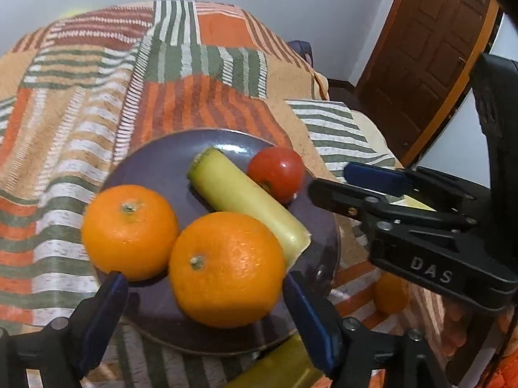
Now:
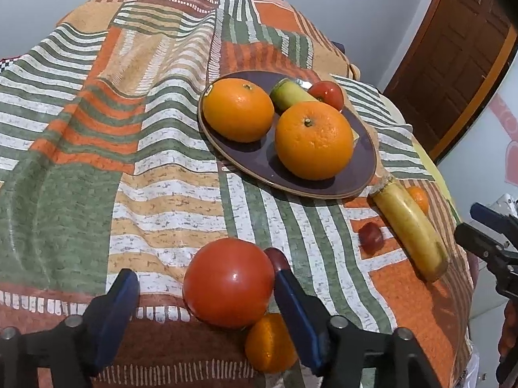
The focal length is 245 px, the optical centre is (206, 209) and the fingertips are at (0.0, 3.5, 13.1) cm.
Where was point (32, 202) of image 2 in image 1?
out of view
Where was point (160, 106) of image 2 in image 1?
[45, 233]
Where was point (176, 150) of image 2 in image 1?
[60, 307]
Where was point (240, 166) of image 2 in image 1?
[132, 322]
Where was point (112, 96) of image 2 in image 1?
[7, 208]
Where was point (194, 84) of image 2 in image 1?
[89, 179]
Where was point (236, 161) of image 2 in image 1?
[128, 312]
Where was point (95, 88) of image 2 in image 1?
out of view
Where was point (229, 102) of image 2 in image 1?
[107, 238]
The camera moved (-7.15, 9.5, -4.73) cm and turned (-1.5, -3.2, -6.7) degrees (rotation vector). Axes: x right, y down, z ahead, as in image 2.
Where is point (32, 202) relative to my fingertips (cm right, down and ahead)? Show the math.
In image 1: out of view, so can't triangulate
Estimated depth ≈ 14.4 cm
Right of the camera ≈ -12.6 cm
Down from the camera ≈ -0.5 cm
From the fingertips = (right, down, depth) - fingertips = (-12.6, -0.5, 14.4) - (0.0, 3.5, 13.1) = (-12.6, -4.0, 1.3) cm
Between the fingers? no
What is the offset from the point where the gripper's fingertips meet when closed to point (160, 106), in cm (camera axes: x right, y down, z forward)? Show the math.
In image 1: (45, 233)
Lens distortion: too large to triangulate
Estimated depth ≈ 20.8 cm
Right of the camera ≈ -4.2 cm
Down from the camera ≈ -9.5 cm
From the fingertips = (right, down, depth) - fingertips = (-4.2, -9.5, 20.8) - (0.0, 3.5, 13.1) = (-4.2, -13.0, 7.7) cm
Between the fingers? no
